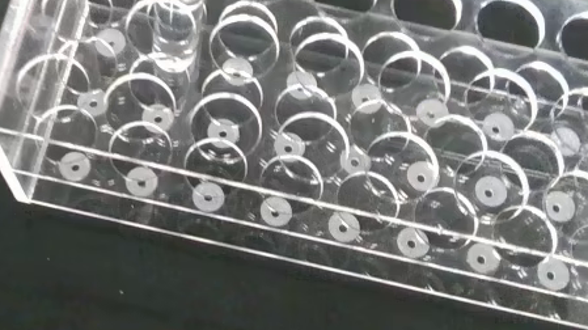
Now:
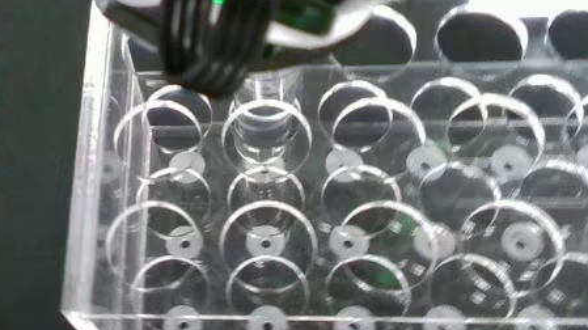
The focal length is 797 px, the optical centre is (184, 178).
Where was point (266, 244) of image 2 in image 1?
[158, 120]
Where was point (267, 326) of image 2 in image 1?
[141, 183]
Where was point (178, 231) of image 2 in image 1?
[88, 91]
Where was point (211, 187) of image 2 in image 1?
[124, 61]
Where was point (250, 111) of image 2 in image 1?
[171, 4]
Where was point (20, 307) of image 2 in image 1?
out of view
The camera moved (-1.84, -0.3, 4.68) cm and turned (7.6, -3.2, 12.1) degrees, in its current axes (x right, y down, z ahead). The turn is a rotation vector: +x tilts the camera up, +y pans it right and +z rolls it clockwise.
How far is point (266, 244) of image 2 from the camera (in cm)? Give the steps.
Match in image 1: (158, 120)
Lens distortion: small
With the camera's turn undone = (158, 120) rotated by (-7.6, 3.2, -12.1) degrees = (202, 227)
Disparity in x = 202 − 266 = -64 px
Pixels from centre = 202 − 184 = 18 px
Depth = (focal length × move right − pixels from centre × move ahead) ÷ disparity = (797 × (-1.84) − 18 × 4.68) ÷ (-64) = (-1466.48 − 84.24) ÷ (-64) = -1550.72 ÷ (-64) = 24.2 cm
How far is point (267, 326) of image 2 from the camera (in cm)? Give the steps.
Match in image 1: (141, 183)
Lens distortion: small
With the camera's turn undone = (141, 183) rotated by (-7.6, 3.2, -12.1) degrees = (198, 293)
Disparity in x = 198 − 267 = -69 px
Pixels from centre = 198 − 184 = 14 px
Depth = (focal length × move right − pixels from centre × move ahead) ÷ disparity = (797 × (-1.84) − 14 × 4.68) ÷ (-69) = (-1466.48 − 65.52) ÷ (-69) = -1532 ÷ (-69) = 22.2 cm
